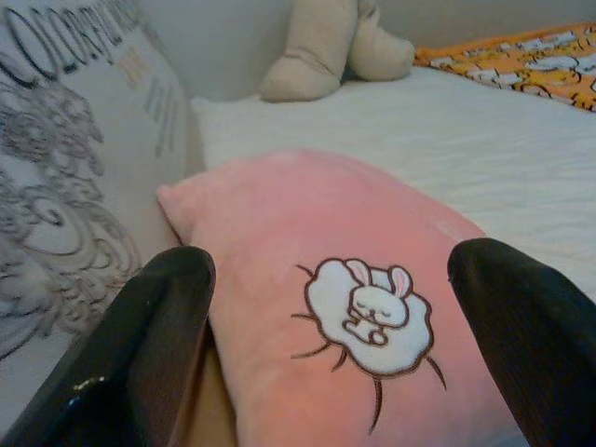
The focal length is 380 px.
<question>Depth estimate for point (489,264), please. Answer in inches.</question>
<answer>3.4 inches</answer>
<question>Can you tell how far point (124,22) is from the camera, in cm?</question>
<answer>65.4 centimeters</answer>
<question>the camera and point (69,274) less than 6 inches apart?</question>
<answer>nope</answer>
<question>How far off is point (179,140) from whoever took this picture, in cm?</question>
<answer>60.5 centimeters</answer>
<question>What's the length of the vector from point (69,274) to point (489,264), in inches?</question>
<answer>8.1 inches</answer>
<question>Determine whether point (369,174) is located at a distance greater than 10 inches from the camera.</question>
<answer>yep</answer>
